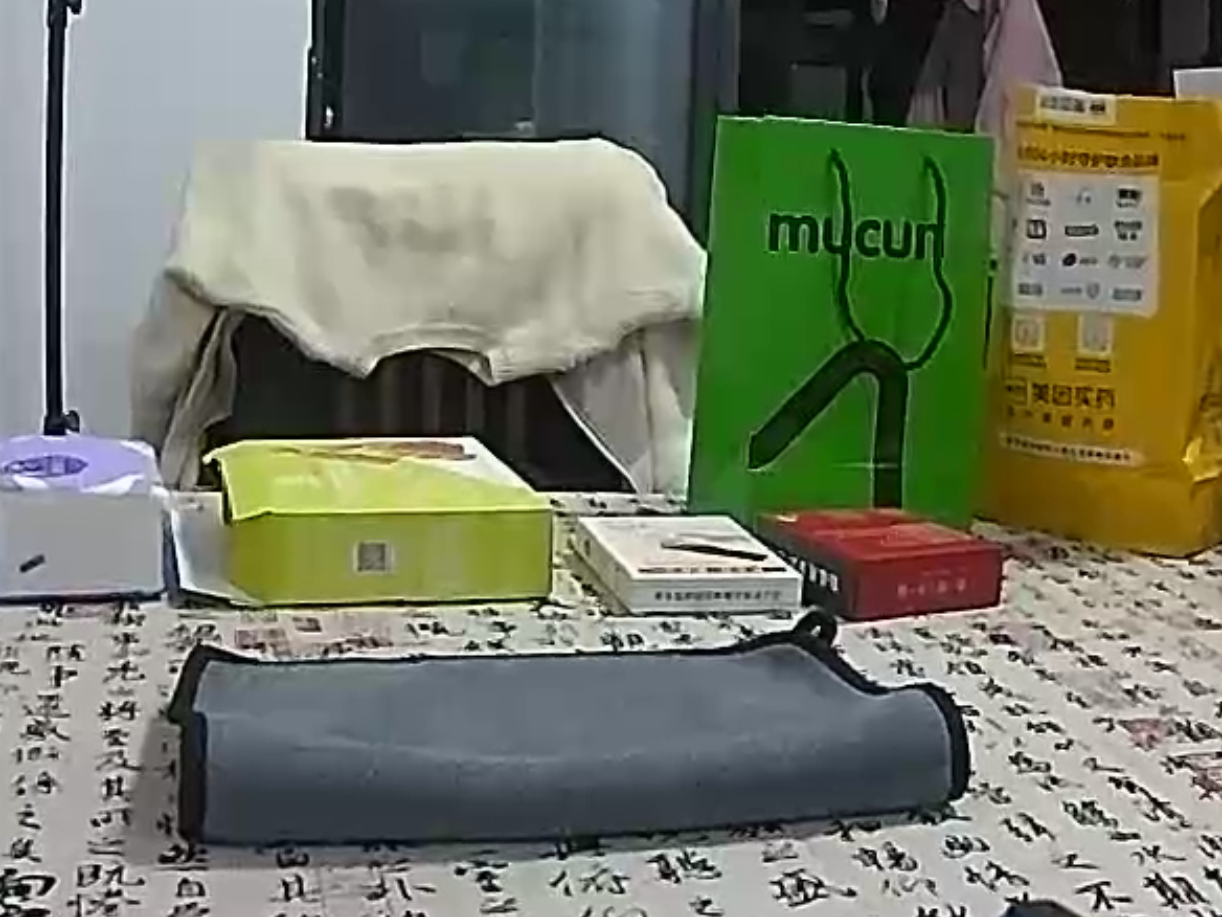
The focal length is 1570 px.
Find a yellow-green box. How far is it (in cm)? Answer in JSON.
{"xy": [327, 520], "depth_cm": 80.3}
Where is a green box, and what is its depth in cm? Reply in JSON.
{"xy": [850, 245], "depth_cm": 94.4}
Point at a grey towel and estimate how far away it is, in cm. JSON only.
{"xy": [768, 727], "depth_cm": 57.5}
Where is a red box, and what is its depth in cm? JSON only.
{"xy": [886, 566], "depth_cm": 81.9}
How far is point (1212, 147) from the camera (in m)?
0.915
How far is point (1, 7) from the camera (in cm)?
195.9
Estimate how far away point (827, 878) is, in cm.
51.5
